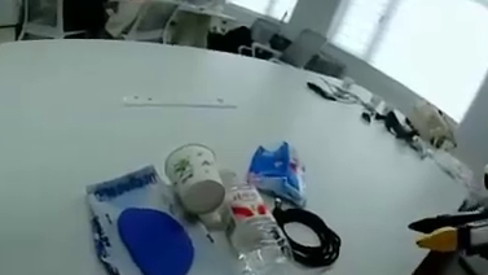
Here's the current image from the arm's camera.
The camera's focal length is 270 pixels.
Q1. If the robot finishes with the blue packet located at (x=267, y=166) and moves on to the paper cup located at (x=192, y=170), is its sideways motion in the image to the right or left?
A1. left

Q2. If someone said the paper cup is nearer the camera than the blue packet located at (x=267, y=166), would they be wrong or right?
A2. right

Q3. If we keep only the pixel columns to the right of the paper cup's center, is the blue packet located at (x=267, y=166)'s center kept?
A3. yes

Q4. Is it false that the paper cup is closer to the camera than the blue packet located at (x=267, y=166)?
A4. no

